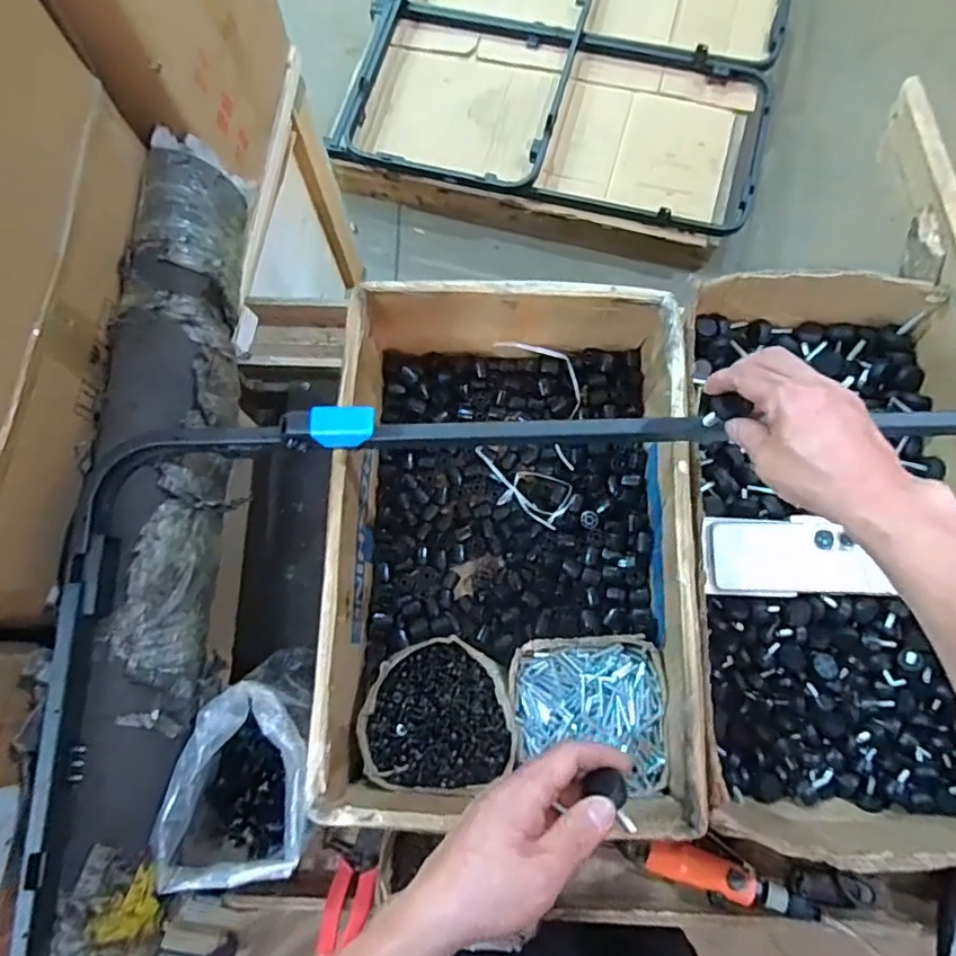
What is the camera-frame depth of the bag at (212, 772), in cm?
63.0
